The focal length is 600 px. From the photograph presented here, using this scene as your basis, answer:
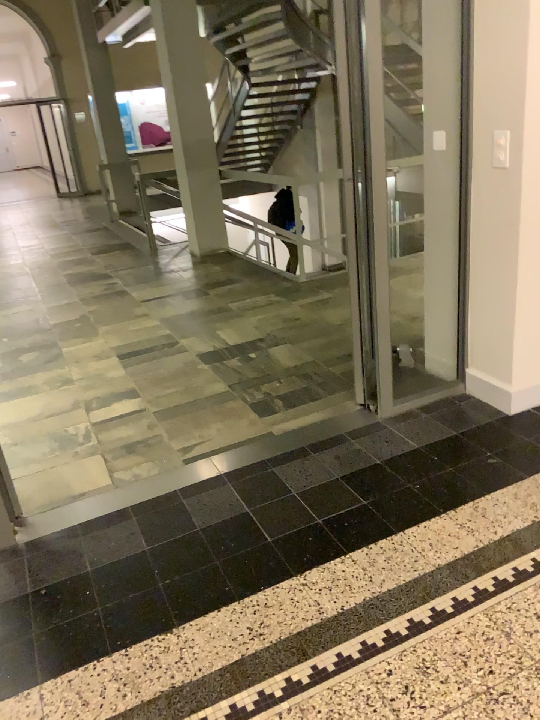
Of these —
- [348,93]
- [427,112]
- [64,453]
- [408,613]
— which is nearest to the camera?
[408,613]

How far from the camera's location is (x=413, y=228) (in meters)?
3.98

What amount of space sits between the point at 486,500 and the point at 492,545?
0.24m

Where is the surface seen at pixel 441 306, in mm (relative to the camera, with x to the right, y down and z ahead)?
(862, -227, 2971)

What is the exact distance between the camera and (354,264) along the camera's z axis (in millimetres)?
2701

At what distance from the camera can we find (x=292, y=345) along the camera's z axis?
3797mm

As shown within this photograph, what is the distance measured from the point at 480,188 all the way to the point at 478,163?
0.35ft

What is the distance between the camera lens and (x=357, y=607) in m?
1.77

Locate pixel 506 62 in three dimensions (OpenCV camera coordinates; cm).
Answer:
(89, -109, 224)

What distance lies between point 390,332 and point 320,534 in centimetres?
156

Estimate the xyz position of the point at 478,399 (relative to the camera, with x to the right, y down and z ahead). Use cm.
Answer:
(100, 23, 285)

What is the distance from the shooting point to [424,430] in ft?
8.68

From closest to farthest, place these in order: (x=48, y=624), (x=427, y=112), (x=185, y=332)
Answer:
(x=48, y=624) < (x=427, y=112) < (x=185, y=332)

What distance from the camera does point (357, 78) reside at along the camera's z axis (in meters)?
2.30

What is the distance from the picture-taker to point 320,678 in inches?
61.6

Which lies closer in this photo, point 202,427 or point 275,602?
point 275,602

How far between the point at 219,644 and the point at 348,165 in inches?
73.1

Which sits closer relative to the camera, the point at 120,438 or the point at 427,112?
the point at 427,112

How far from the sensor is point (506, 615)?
66.3 inches

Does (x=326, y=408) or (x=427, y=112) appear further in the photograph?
(x=326, y=408)

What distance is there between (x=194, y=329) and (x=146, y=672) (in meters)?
2.87

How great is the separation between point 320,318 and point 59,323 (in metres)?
2.10

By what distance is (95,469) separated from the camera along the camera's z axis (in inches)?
104
